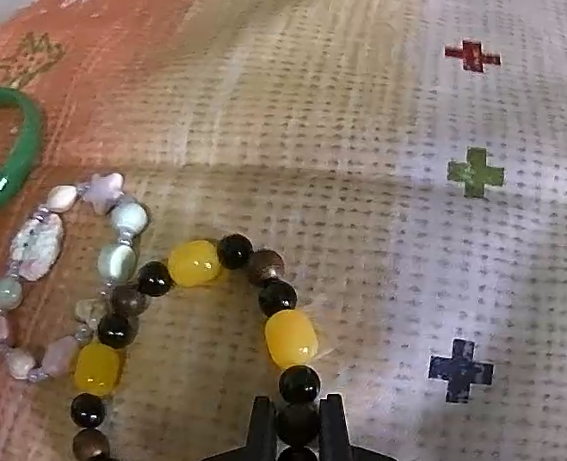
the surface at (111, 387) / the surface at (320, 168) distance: 3.4 inches
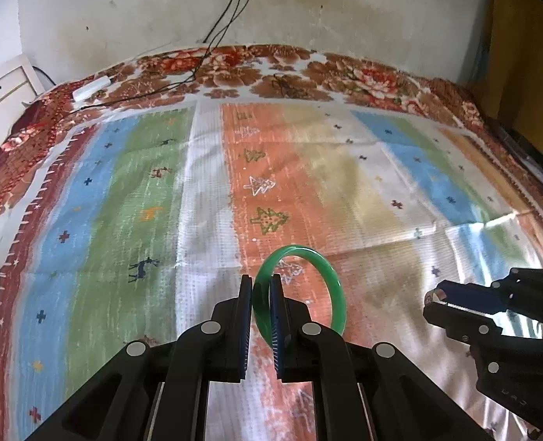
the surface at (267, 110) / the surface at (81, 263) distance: 17.7 inches
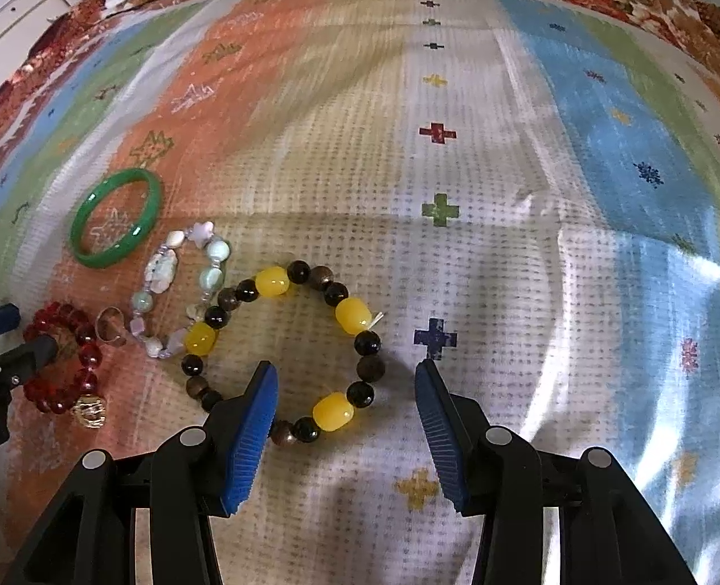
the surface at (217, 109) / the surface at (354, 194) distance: 5.4 inches
